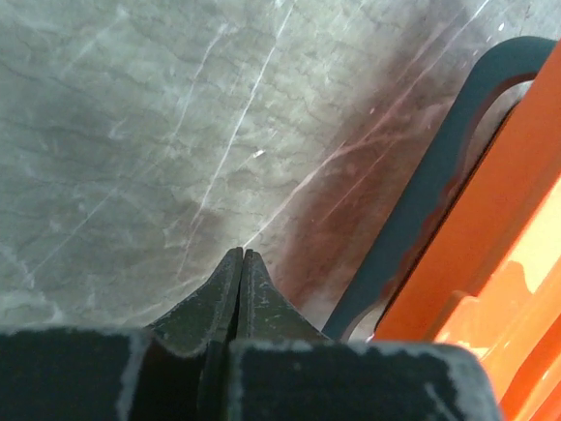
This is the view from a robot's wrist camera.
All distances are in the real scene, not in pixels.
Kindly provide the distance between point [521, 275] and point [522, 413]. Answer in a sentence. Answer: The Euclidean distance from point [521, 275] to point [522, 413] measures 0.137 m.
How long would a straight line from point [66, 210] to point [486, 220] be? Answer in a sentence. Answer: A string stretched from point [66, 210] to point [486, 220] would measure 0.123 m.
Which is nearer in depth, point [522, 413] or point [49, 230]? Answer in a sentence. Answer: Between point [522, 413] and point [49, 230], the one more in the foreground is point [49, 230].
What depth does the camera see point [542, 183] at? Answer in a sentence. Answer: From where the picture was taken, point [542, 183] is about 0.108 m away.
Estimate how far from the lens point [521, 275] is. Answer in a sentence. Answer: Point [521, 275] has a depth from the camera of 0.125 m.
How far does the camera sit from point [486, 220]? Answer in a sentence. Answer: Along the camera's viewing axis, point [486, 220] is 0.118 m out.
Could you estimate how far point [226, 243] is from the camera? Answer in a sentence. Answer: Looking through the camera, point [226, 243] is about 0.176 m away.
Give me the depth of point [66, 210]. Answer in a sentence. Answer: The depth at point [66, 210] is 0.125 m.
